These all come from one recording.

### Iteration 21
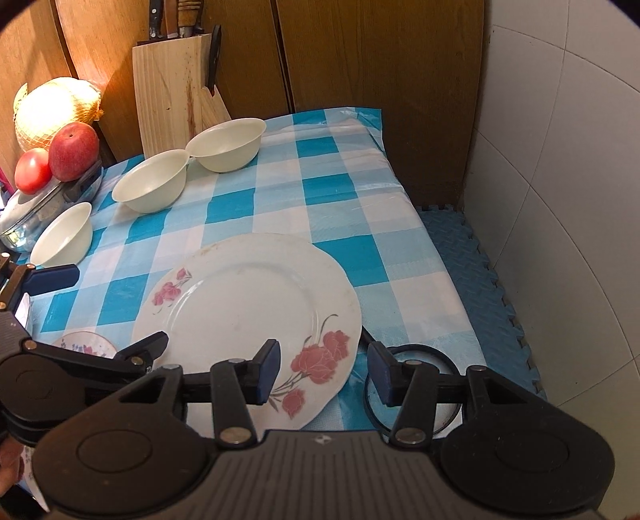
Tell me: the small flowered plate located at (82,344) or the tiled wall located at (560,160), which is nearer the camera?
small flowered plate

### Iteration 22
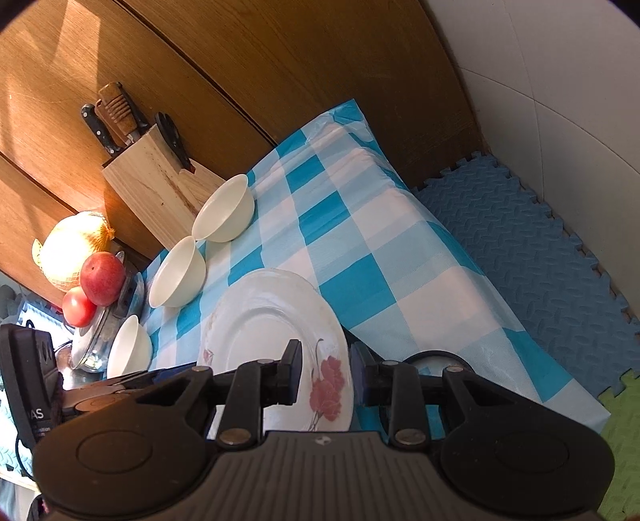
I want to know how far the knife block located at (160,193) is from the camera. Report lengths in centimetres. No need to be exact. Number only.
42
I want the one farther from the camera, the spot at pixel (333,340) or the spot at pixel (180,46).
spot at pixel (180,46)
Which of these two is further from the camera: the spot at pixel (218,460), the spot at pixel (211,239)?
spot at pixel (211,239)
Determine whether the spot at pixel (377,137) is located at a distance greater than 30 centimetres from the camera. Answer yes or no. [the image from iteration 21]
yes
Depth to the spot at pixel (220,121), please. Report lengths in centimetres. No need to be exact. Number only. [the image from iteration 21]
40

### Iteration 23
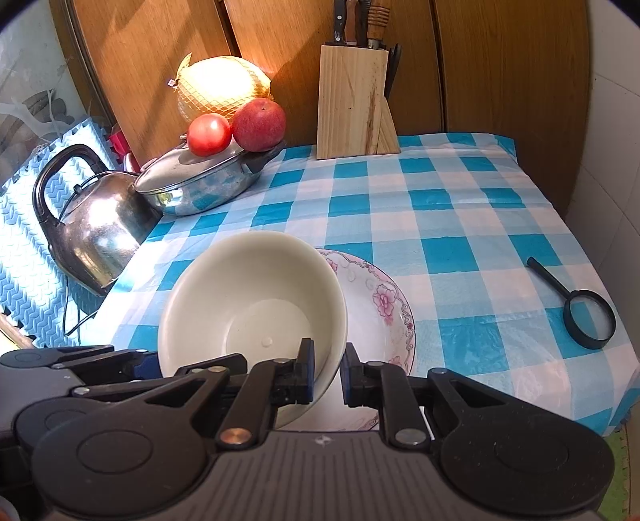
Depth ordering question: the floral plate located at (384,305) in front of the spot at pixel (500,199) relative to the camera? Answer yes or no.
yes
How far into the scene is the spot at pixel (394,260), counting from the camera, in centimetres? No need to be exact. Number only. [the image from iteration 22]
24
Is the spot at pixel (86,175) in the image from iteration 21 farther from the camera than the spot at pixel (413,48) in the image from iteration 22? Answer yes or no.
no
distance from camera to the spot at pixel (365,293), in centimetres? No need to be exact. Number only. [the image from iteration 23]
24
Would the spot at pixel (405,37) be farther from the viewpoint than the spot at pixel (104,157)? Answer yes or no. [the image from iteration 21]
no
